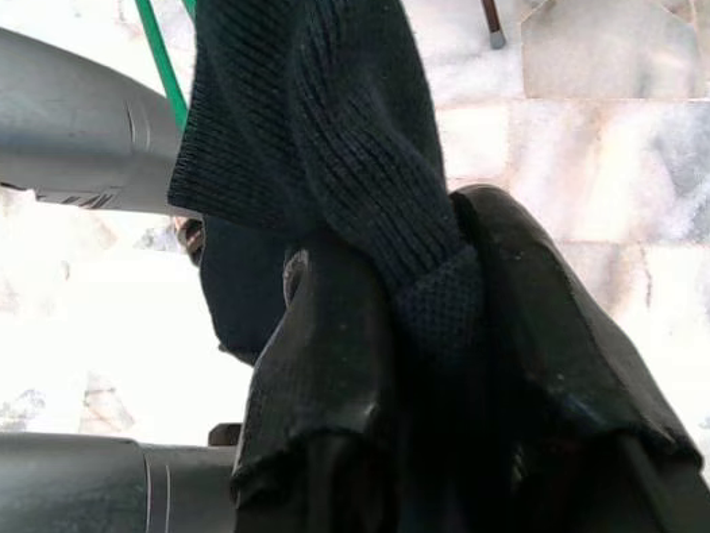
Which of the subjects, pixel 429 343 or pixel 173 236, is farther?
pixel 173 236

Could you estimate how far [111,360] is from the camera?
36.77 inches

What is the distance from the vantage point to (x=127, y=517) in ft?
0.976

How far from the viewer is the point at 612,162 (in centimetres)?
90.6

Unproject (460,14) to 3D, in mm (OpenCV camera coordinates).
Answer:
(203, -482, 1048)

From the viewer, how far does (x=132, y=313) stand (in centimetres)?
95.4

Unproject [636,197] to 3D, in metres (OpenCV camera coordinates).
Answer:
(0.459, -0.112, 0.881)

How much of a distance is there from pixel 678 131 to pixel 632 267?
259 mm

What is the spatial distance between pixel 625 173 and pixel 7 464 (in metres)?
0.916

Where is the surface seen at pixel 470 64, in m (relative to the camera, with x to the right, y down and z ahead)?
(0.212, -0.372, 1.008)

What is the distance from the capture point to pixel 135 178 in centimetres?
39.0

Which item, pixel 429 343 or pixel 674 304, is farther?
pixel 674 304

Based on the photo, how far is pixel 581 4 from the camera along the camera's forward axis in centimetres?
101.1

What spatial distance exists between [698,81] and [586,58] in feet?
0.623

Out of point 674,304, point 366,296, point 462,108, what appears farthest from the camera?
point 462,108

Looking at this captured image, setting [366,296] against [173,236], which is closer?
[366,296]

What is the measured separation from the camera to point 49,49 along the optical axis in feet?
1.127

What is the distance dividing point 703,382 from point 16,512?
85.1cm

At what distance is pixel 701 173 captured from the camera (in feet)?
2.877

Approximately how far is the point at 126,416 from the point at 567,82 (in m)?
0.947

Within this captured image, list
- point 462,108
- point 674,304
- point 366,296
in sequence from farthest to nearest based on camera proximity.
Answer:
point 462,108, point 674,304, point 366,296

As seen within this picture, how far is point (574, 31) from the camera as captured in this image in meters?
0.994

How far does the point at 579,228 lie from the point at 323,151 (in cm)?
89.7
